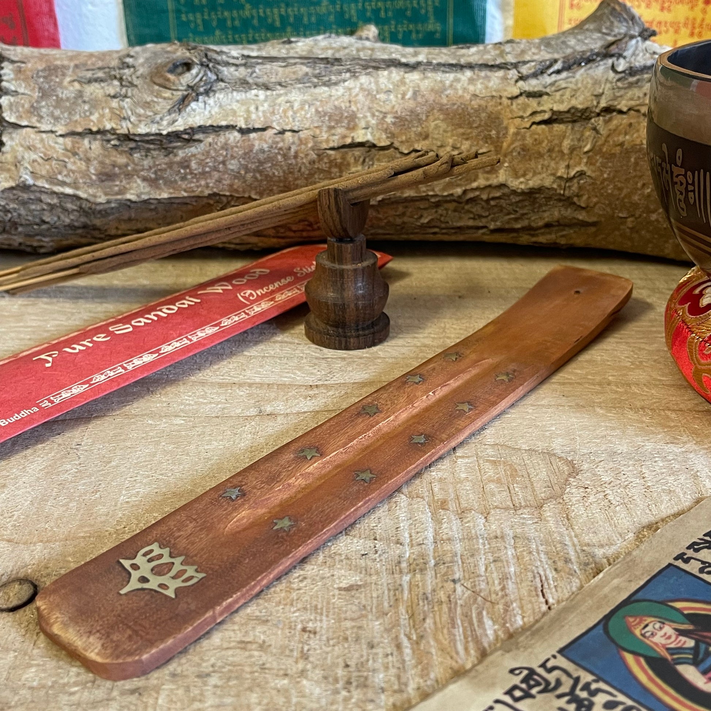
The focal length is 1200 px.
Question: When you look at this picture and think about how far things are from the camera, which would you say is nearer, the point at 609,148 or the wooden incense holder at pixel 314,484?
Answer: It's the wooden incense holder at pixel 314,484.

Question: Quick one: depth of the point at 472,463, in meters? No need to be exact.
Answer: The point at 472,463 sits about 0.37 m away.

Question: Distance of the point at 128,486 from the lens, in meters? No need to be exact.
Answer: The depth is 0.36 m.

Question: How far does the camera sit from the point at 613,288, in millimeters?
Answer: That's 458 mm.

